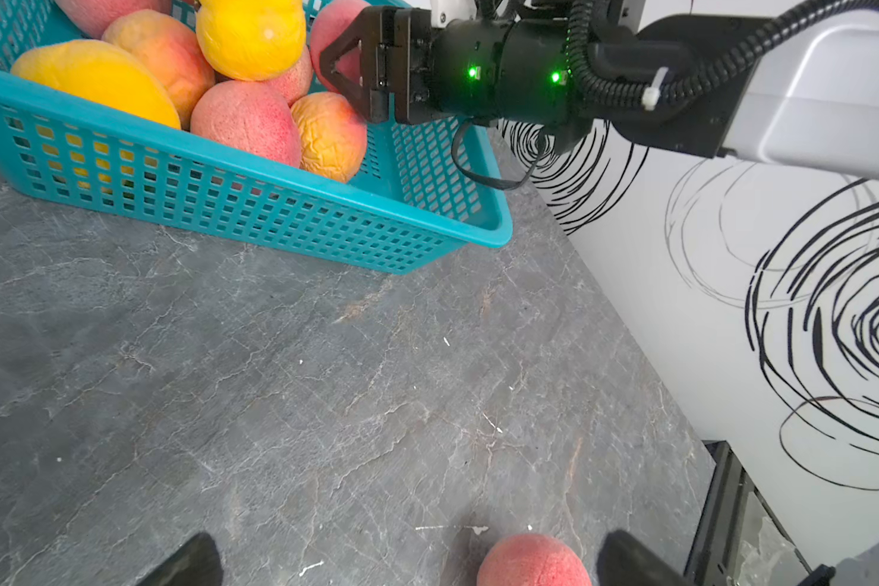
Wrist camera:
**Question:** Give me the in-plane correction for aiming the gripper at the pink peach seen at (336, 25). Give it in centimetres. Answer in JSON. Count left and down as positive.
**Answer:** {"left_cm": 5.7, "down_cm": -14.3}

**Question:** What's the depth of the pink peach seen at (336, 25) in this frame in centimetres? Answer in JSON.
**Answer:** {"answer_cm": 31.8}

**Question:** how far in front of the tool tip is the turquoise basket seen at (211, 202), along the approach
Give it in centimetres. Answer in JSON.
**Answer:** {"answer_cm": 19.3}

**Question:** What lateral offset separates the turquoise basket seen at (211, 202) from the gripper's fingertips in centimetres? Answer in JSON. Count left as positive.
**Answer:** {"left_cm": 12.3}

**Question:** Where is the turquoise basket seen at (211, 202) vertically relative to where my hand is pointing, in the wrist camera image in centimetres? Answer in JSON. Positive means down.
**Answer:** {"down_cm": -3.9}

